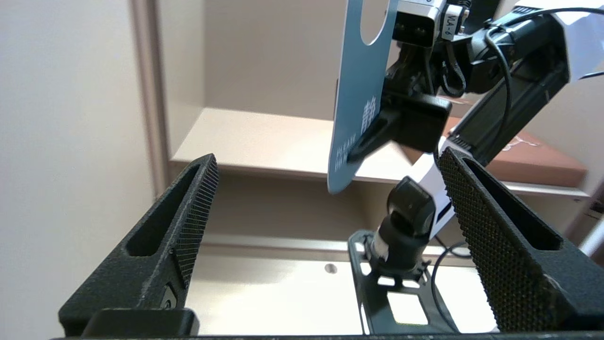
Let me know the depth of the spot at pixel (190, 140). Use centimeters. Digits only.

107.5

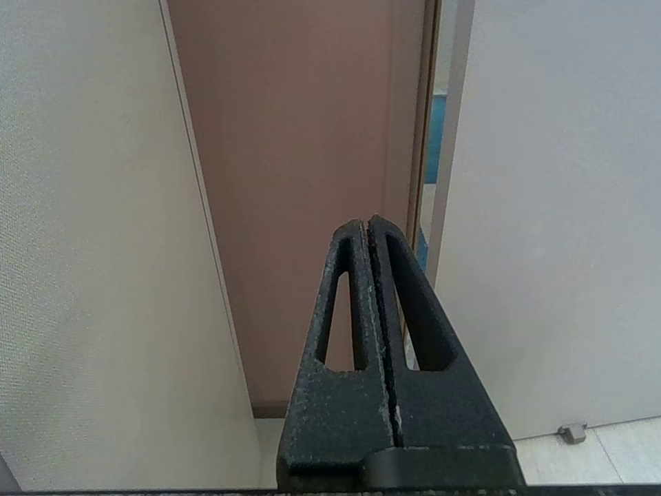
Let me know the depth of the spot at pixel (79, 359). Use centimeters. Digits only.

26.9

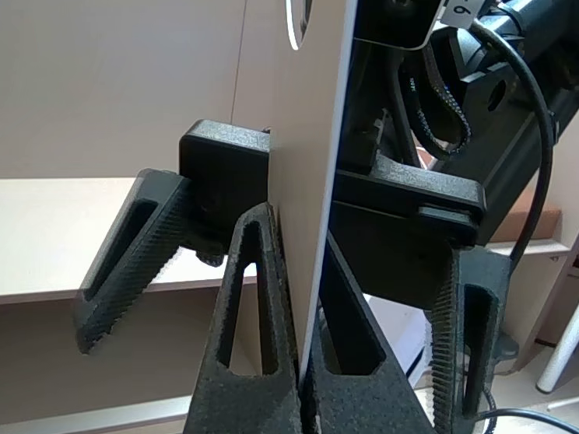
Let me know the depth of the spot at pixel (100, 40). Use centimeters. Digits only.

107.6

